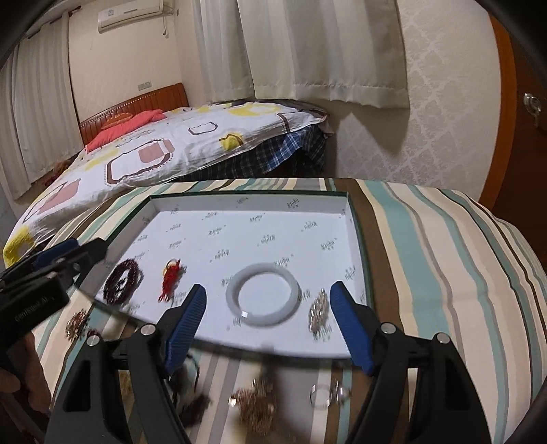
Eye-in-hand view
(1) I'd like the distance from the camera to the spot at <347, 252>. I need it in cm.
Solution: 22.9
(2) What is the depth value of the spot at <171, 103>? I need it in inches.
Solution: 79.6
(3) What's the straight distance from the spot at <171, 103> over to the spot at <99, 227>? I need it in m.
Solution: 2.471
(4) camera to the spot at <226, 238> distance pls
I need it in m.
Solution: 0.271
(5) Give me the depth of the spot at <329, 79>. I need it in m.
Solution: 0.651
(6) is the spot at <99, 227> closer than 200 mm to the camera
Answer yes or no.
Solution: No
